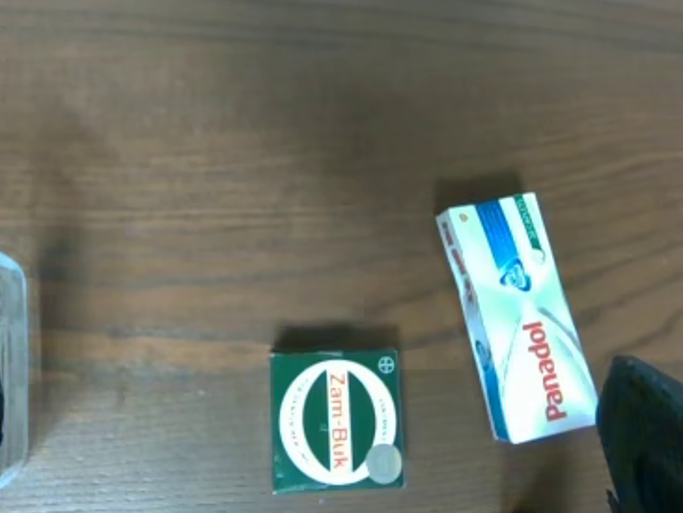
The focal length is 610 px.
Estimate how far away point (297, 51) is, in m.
0.37
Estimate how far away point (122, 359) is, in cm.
31.0
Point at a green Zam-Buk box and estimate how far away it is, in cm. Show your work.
Location: (334, 388)
Edge pixels: (273, 422), (401, 418)
Apparent span = sqrt((401 - 273)^2 + (422 - 418)^2) = 128 px
Actual span ≈ 6.2 cm
Distance = focal length * actual span / apparent span = 610 * 6.2 / 128 = 29.5 cm
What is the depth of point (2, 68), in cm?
34.6
